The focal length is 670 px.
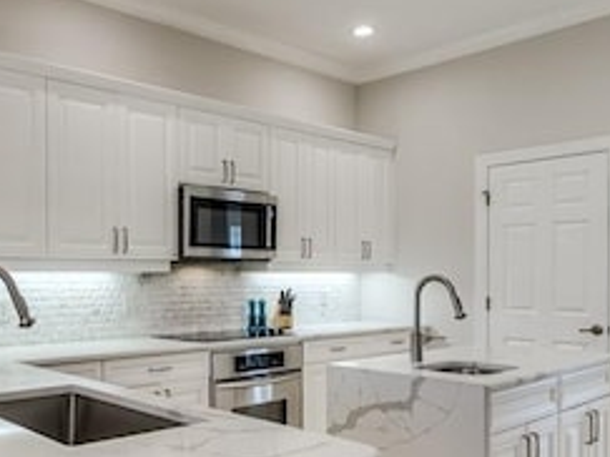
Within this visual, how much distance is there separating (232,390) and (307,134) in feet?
6.83

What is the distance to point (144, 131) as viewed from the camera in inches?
154

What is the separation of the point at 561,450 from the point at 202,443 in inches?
78.4

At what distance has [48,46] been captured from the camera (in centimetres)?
373

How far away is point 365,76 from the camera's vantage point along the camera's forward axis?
5885 mm

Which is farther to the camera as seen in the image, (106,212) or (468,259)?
(468,259)

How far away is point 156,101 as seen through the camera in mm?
3987

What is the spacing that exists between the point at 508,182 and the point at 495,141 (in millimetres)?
311

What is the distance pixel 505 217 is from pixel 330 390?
258cm

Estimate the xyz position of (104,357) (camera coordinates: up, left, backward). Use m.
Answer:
(-0.65, 1.02, -3.20)

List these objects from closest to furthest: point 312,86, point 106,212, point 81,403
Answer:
point 81,403
point 106,212
point 312,86

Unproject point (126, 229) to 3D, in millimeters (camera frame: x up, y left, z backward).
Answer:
(-13, 1046, -3754)

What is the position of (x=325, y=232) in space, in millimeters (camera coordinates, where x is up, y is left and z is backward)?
(-45, -110, -5064)

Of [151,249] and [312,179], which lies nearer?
[151,249]

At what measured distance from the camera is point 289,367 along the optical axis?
4190 mm

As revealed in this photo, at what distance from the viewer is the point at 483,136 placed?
5.15 meters

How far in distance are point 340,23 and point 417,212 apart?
1.59 m

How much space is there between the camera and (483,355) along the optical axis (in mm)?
3148

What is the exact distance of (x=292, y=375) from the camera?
13.7 ft

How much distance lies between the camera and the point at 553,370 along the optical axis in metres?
2.82

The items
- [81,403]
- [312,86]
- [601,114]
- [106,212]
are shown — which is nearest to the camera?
[81,403]

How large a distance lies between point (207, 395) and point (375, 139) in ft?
8.82

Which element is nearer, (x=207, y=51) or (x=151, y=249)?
(x=151, y=249)
